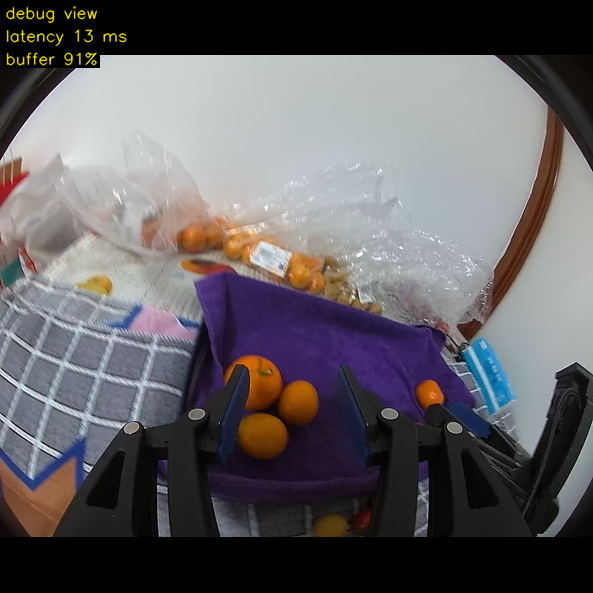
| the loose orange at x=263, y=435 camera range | 13.1 centimeters |
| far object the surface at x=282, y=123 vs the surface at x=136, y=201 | The surface at x=282, y=123 |
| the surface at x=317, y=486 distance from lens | 11.0 centimeters |
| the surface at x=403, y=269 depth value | 33.5 centimeters |
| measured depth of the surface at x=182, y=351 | 18.3 centimeters |
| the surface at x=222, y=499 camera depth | 10.5 centimeters |
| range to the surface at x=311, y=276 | 33.7 centimeters |
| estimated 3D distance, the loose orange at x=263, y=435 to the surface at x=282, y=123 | 42.2 centimeters |
